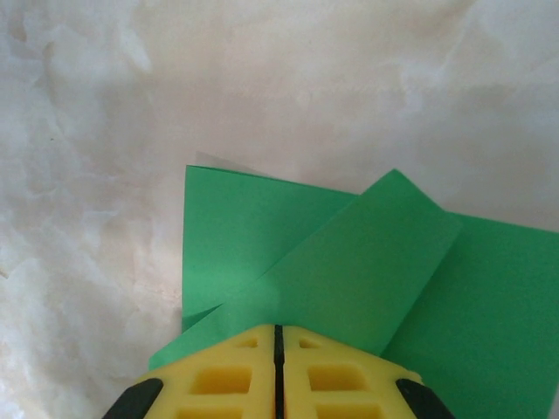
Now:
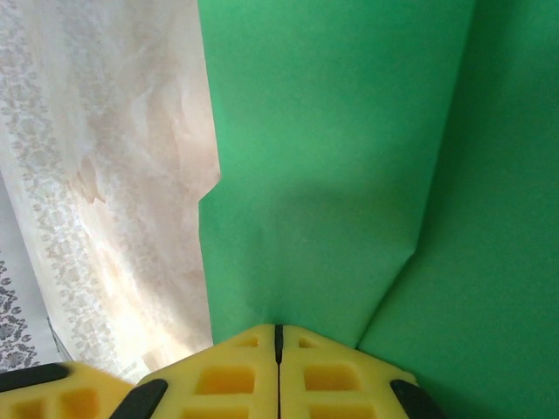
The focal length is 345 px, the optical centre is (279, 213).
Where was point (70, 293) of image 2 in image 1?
out of view
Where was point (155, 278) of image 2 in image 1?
[67, 370]
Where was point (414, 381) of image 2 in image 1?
on the gripper
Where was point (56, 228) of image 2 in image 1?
out of view
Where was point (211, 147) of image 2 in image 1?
[177, 288]
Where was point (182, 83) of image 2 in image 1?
[155, 226]
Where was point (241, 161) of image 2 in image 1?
[207, 311]
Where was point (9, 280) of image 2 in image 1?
out of view
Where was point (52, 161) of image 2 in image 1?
out of view
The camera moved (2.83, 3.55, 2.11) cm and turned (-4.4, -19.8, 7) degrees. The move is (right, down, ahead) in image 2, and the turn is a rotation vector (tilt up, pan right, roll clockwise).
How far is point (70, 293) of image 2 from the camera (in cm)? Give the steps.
Match in image 1: out of view, so can't triangulate
Depth: about 36.6 cm
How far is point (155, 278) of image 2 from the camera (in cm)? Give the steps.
Match in image 1: (67, 370)
Lens distortion: small
Corrected for the turn = (67, 370) rotated by (4.4, 19.8, -7) degrees = (226, 336)
Parallax in x = 226 - 155 = 71 px
Pixels from centre = 226 - 279 = -53 px
Depth = (focal length * move right - pixels from centre * move ahead) / parallax = (345 * 2.83 - (-53) * 2.11) / 71 = (976.35 - (-111.83)) / 71 = 1088.18 / 71 = 15.3 cm
